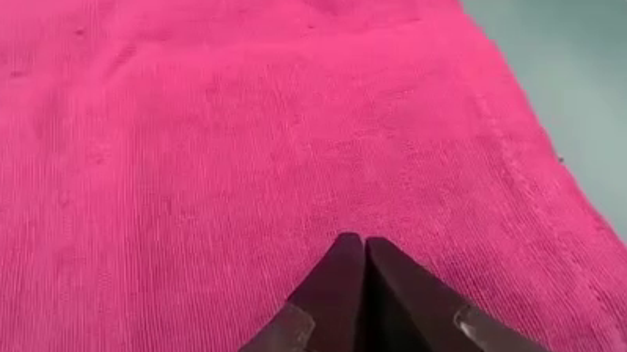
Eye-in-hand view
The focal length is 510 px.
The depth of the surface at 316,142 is 14.3 cm.
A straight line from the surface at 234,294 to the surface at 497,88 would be 9.7 cm long.
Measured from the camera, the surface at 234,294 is 11.8 cm away.
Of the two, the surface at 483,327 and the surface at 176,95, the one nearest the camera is the surface at 483,327.
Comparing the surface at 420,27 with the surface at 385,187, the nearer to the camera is the surface at 385,187.
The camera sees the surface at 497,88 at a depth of 15.2 cm.
